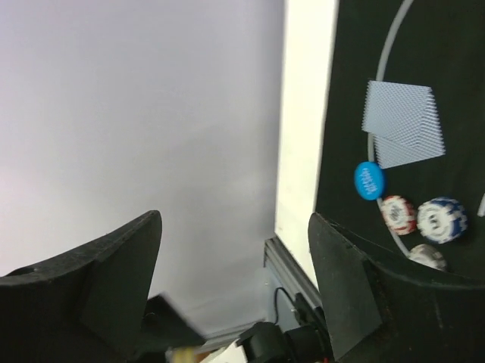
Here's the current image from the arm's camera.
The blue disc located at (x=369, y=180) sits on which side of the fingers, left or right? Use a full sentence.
From the hand's current position, the blue disc located at (x=369, y=180) is to the right.

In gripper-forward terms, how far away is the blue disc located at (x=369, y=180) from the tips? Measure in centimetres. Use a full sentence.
The forward distance from the fingertips along the tool axis to the blue disc located at (x=369, y=180) is 16.3 cm.

